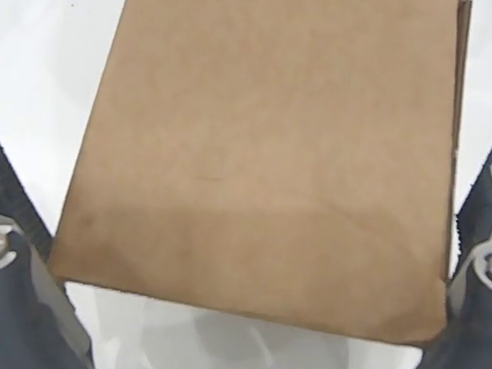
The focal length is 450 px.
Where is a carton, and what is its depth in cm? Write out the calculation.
Position in the image: (284, 89)
Opposite edges: (109, 54), (457, 123)
Size in the image = √((457 − 109)² + (123 − 54)²) = 355 px
Actual size ≈ 8.3 cm
Depth = focal length × actual size / size in the image = 450 × 8.3 / 355 = 10.5 cm
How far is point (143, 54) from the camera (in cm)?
11.1
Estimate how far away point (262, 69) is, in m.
0.107
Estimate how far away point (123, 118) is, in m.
0.103
